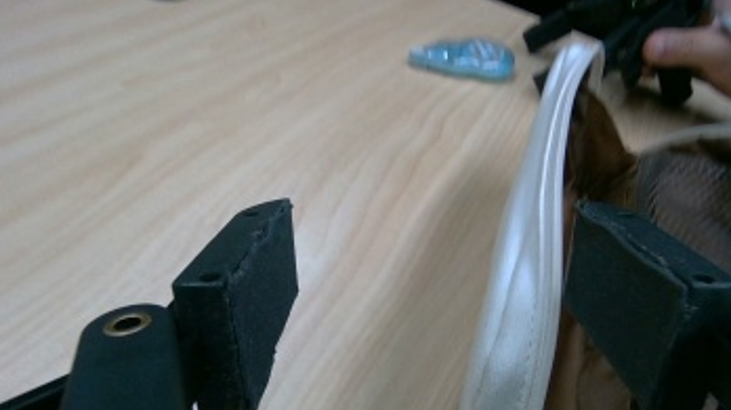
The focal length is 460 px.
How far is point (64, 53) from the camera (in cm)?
31.1
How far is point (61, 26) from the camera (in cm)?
33.1
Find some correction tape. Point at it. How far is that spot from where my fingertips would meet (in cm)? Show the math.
Where the fingertips would meet: at (442, 252), depth ≈ 11.2 cm
Correction tape: at (473, 57), depth ≈ 37.6 cm
Forward = object depth − fingertip depth = 37.6 − 11.2 = 26.4 cm
Right of the fingertips ≈ 5.0 cm
Down from the fingertips ≈ -15.6 cm
Straight-line distance = √(forward² + right² + down²) = √(26.4² + 5.0² + (-15.6)²) = 31.1 cm
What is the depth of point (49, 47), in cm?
31.3
